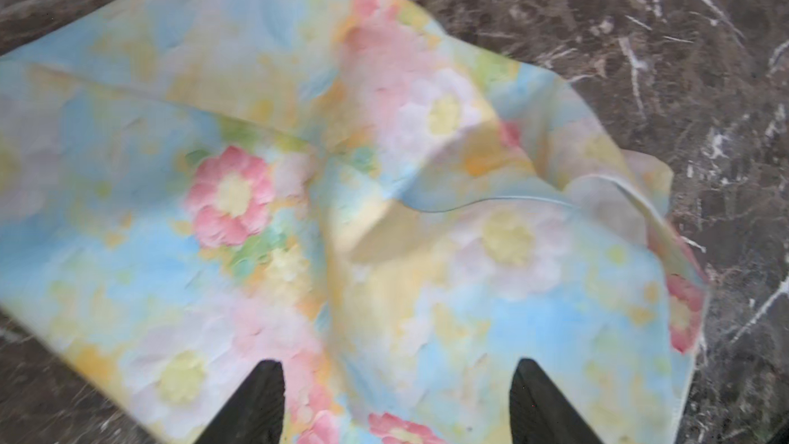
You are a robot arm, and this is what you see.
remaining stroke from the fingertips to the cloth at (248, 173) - 121mm
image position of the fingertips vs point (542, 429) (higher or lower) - Higher
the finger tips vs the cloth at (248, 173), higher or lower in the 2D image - Lower
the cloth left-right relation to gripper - Left
